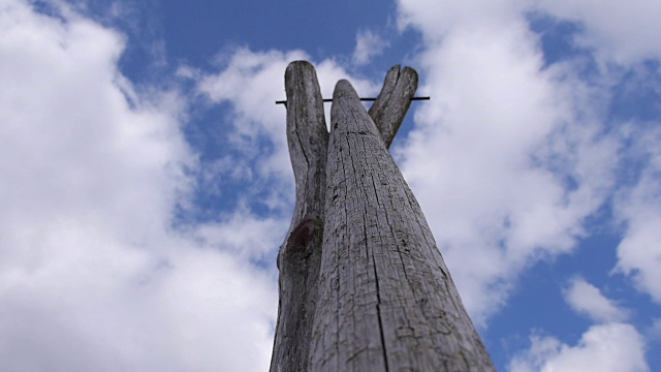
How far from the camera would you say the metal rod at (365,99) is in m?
Roughly 2.8 metres.
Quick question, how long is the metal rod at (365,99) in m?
Roughly 0.6 metres.
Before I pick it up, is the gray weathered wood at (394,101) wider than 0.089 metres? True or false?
True.
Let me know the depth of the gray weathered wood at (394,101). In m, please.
Roughly 2.6 metres.
